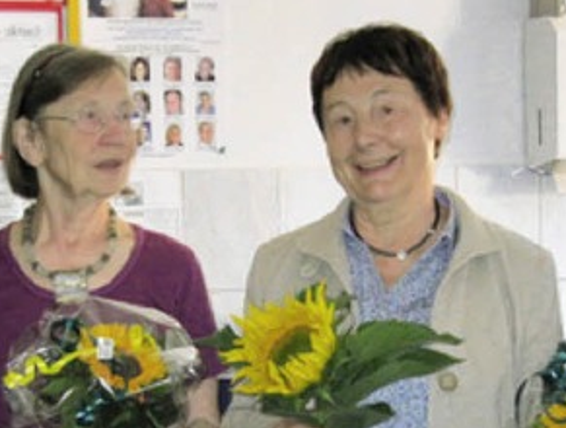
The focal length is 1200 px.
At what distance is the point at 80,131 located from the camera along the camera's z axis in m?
1.74

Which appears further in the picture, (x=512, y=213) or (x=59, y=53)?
(x=512, y=213)

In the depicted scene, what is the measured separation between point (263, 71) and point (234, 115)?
0.40 ft

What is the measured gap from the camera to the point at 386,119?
63.6 inches

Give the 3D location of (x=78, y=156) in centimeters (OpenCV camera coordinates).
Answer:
(-29, -8, 173)

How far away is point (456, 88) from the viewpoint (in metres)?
2.84

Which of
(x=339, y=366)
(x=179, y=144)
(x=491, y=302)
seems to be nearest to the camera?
(x=339, y=366)

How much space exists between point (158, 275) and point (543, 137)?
4.31 feet

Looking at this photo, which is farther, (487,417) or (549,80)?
(549,80)

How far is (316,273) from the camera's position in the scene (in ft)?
5.42

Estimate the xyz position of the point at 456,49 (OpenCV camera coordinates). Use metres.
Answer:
(0.40, -0.38, 2.84)

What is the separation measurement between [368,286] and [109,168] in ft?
1.37

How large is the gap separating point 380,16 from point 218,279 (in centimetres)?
71

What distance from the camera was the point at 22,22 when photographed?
2.62m

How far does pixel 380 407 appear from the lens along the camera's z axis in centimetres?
140

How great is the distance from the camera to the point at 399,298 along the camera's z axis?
5.29 ft

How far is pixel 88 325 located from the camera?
5.15 ft

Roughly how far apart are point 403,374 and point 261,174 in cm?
141

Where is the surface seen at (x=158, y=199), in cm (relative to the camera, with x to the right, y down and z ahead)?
(-28, -3, 268)

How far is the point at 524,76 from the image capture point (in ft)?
9.40

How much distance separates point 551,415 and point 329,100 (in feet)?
1.73

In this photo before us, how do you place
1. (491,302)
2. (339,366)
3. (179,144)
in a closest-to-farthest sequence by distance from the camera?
(339,366)
(491,302)
(179,144)

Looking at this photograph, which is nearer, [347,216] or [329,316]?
[329,316]
